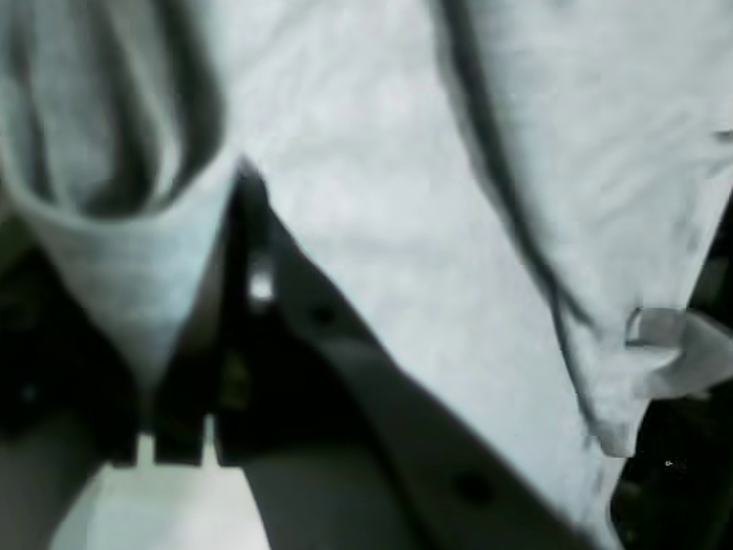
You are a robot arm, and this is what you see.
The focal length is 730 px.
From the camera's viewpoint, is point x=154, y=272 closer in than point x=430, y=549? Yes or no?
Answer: No
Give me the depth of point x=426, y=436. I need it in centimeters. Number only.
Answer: 7.6
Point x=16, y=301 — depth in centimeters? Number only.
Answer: 8.3
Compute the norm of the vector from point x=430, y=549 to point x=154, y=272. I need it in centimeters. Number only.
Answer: 4.7
